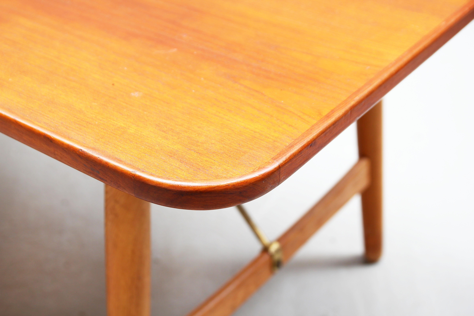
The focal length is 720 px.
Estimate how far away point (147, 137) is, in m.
0.85
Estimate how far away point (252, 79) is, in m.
0.93
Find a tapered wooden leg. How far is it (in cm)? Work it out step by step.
Pixel: (375, 186)
Edge pixels: (372, 108), (374, 261)
Size in the image = sqrt((374 - 372)^2 + (261 - 108)^2) = 153 px
Physical size: about 30.0 cm
Depth = focal length * physical size / size in the image = 720 * 30.0 / 153 = 141.2 cm
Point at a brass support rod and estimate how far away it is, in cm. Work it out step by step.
Pixel: (264, 240)
Edge pixels: (239, 205), (281, 266)
Size in the image = sqrt((281 - 239)^2 + (266 - 205)^2) = 74 px
Physical size: about 13.3 cm
Depth = focal length * physical size / size in the image = 720 * 13.3 / 74 = 129.4 cm
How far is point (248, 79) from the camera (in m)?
0.93
